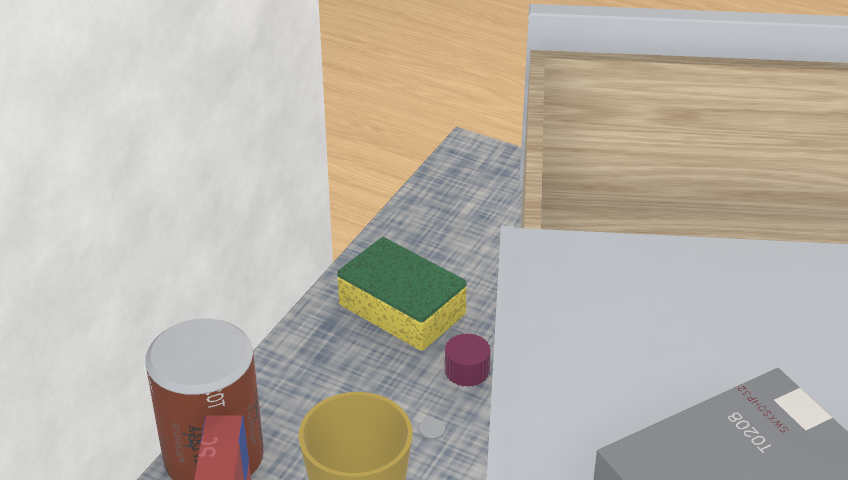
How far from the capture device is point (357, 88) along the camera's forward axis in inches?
98.71

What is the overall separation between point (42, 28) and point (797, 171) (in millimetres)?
548

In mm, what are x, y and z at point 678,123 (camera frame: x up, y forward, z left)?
(66, 789, -145)

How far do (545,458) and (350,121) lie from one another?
76.88 inches

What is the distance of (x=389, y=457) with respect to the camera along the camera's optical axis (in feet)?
3.131

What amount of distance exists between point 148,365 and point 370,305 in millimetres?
230

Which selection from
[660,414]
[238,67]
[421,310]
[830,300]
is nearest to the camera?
[660,414]

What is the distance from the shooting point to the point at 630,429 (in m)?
0.514

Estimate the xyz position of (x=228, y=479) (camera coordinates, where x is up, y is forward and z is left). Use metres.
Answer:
(-0.155, 0.896, 0.126)

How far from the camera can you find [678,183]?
816 mm

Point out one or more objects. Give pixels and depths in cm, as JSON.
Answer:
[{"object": "coin", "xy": [432, 428], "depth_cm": 104.7}, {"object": "sponge", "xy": [402, 293], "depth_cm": 111.1}]

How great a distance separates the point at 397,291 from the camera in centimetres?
111.3

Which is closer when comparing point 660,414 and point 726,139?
point 660,414

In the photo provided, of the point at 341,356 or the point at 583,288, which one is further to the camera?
the point at 341,356

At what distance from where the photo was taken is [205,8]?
3.910 ft

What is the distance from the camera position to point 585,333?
1.817ft

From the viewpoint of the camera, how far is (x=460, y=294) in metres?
1.123

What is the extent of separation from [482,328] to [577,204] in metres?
0.327
